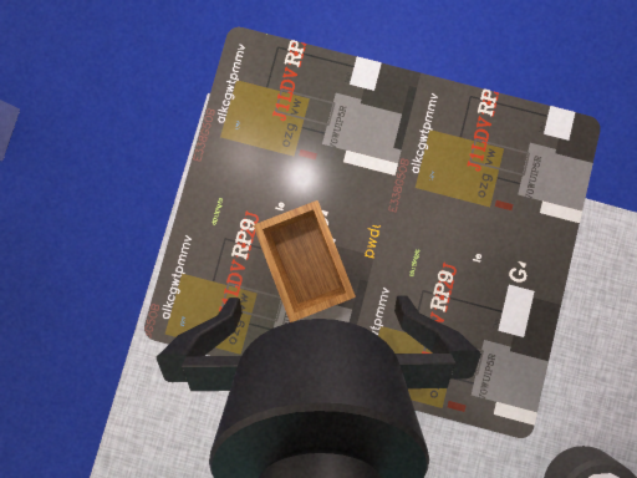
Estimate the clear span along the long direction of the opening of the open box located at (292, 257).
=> 82 mm
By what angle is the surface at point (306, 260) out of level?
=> 0°
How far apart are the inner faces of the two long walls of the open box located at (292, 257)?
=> 51 mm
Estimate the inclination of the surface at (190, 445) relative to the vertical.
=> 90°
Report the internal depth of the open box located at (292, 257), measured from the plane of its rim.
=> 42 mm
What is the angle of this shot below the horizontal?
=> 88°
